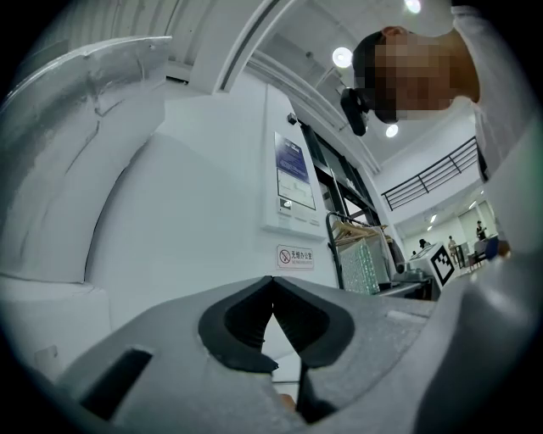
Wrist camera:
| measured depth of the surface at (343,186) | 2.24 meters |
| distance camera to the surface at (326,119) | 3.09 meters |
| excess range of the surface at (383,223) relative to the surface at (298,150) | 2.31 meters |
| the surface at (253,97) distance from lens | 1.21 meters |
